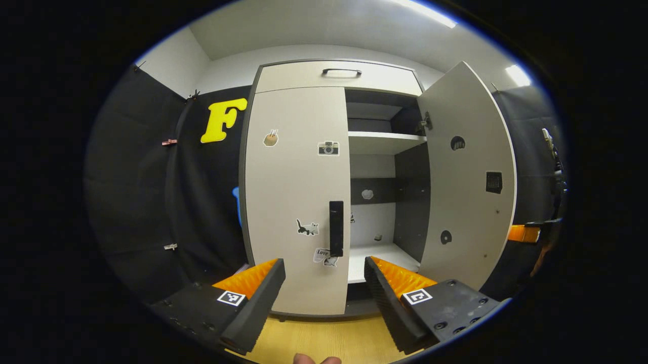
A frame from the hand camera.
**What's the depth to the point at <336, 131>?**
36.7 centimetres

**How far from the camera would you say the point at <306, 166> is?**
36.5 centimetres

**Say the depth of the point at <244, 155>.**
36.1 centimetres

